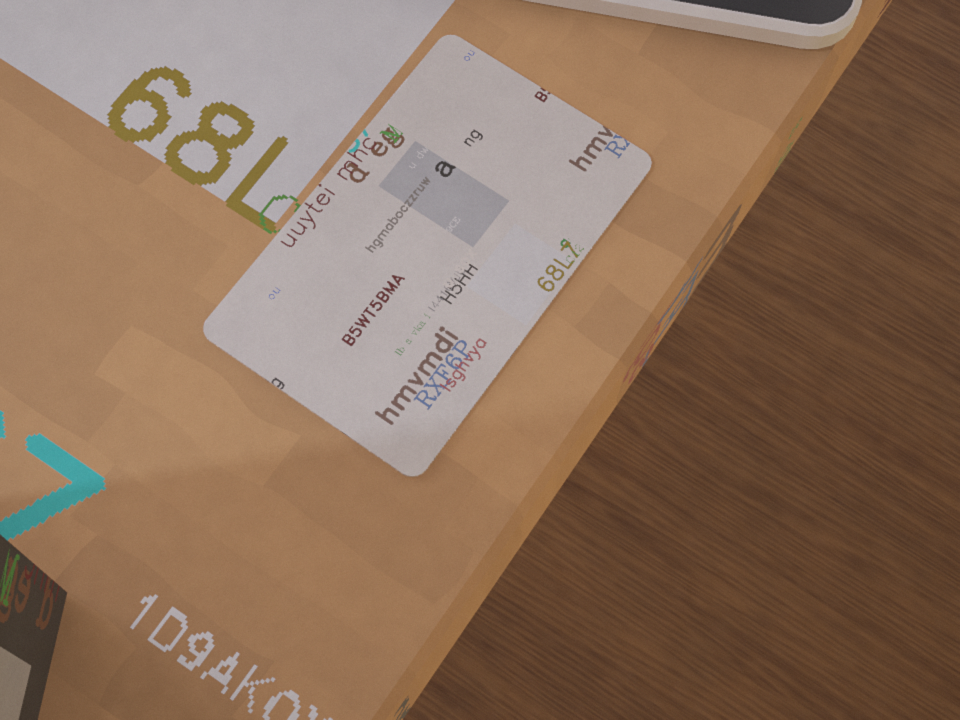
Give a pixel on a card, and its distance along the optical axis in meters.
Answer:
(428, 253), 0.309 meters

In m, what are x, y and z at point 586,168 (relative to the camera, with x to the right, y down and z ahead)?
(0.022, -0.040, 0.317)

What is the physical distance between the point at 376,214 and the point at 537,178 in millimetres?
34

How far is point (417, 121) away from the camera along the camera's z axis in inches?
12.60

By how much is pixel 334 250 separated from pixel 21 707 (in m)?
0.107

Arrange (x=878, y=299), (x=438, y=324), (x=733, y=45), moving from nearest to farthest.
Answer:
(x=438, y=324) → (x=733, y=45) → (x=878, y=299)

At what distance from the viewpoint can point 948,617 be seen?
0.975 meters

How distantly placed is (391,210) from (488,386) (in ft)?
0.141

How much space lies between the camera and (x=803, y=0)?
323 mm

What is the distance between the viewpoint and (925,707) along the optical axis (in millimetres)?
955

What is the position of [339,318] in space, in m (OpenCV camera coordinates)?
(-0.028, -0.008, 0.304)

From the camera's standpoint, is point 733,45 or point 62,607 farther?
point 733,45

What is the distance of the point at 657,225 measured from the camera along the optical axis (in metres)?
0.313

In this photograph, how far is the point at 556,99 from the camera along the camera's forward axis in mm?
322

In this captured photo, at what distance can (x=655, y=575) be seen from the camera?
98.1cm

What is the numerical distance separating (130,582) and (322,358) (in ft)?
0.186

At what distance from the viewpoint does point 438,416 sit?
0.975 ft

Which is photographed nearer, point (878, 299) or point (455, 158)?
point (455, 158)
